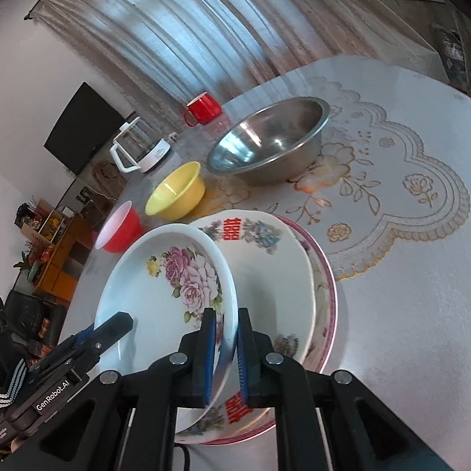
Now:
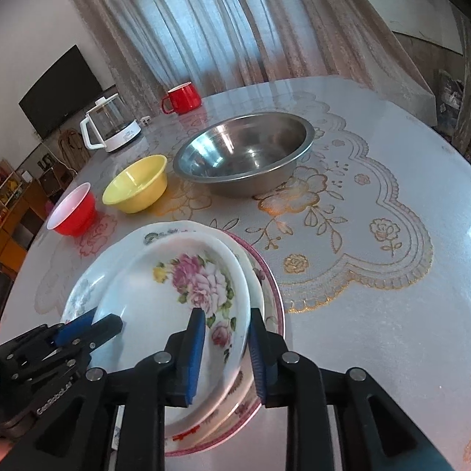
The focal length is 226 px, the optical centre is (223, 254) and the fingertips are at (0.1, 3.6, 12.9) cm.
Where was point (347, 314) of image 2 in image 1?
[397, 272]
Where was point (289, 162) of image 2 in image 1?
[310, 139]
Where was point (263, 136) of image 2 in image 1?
[285, 124]
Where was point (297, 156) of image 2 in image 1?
[317, 132]
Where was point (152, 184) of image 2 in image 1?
[191, 189]
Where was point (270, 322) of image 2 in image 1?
[322, 290]
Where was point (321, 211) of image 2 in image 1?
[354, 179]
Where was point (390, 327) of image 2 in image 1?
[443, 278]
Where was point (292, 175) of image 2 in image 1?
[321, 153]
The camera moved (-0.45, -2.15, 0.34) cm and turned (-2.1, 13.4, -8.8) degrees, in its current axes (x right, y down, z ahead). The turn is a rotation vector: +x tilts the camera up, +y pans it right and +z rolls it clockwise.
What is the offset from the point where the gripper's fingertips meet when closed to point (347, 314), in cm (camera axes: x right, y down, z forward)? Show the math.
Same point in image 1: (397, 272)
Lens distortion: significant, but it mostly cancels in the depth
With the camera's turn undone = (397, 272) rotated by (2.1, -13.4, 8.8) degrees = (321, 281)
Disparity in y = 281 - 314 = -33 px
Pixels from centre = 281 - 254 = 27 px
Depth = (focal length * move down - pixels from centre * move ahead) / disparity = (226 * (-2.15) - 27 * 0.34) / (-33) = (-485.9 - 9.18) / (-33) = -495.08 / (-33) = 15.0 cm
Right of the camera ≈ 9.5 cm
Down from the camera ≈ 4.7 cm
Offset = (right, down, depth) - fingertips = (9.5, 4.7, 15.0) - (0.1, 3.6, 12.9) = (9.4, 1.1, 2.1) cm
Between the fingers? no
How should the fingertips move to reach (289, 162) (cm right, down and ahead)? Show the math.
Same point in image 1: (310, 139)
Lens distortion: too large to triangulate
Depth by eye ≈ 18.7 cm
Right of the camera ≈ 6.0 cm
Down from the camera ≈ -8.3 cm
Offset = (right, down, depth) - fingertips = (6.0, -8.3, 18.7) - (0.1, 3.6, 12.9) = (5.9, -11.9, 5.8) cm
Between the fingers? no
